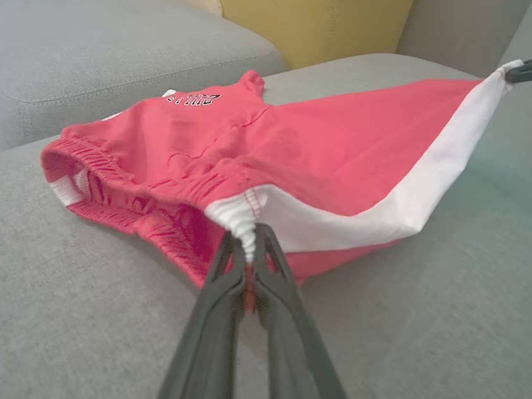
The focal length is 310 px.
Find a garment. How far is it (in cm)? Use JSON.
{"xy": [285, 149], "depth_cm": 24.3}
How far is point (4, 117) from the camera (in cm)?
45.6
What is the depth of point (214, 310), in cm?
7.1
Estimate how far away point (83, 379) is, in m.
0.139
